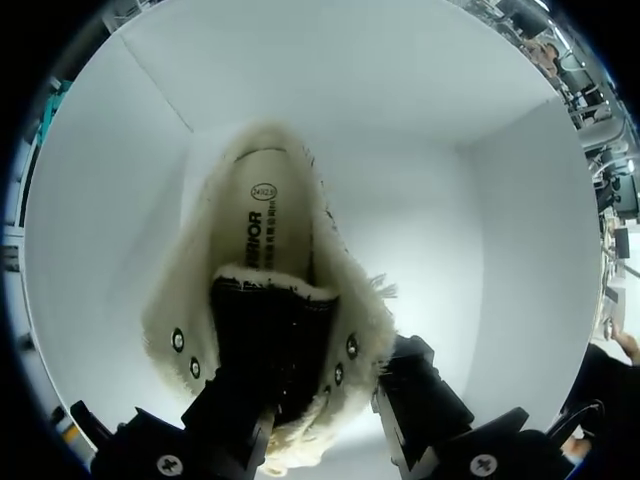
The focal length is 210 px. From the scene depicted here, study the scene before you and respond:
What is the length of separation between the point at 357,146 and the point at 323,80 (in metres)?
0.07

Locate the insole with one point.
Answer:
(261,215)

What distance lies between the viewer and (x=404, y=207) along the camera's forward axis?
6.75 inches

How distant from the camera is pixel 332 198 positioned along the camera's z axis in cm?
16.1

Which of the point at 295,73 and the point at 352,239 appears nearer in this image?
the point at 295,73

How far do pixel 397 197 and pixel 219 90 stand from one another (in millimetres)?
164

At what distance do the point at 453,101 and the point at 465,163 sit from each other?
96 mm

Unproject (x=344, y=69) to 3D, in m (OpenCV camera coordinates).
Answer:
(0.011, -0.111, 0.098)

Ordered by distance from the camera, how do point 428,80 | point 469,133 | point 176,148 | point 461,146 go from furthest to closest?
point 461,146
point 469,133
point 176,148
point 428,80

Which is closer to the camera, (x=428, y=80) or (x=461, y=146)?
(x=428, y=80)

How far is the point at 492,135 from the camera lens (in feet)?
0.47

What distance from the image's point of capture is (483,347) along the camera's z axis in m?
0.19

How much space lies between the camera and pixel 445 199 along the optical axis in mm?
180

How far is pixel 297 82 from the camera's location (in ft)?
0.36

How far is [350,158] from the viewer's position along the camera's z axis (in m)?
0.16

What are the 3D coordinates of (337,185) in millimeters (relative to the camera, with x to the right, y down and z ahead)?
(9, -48, 162)

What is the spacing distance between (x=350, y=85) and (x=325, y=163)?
0.07 m

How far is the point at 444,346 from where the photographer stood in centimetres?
17.6
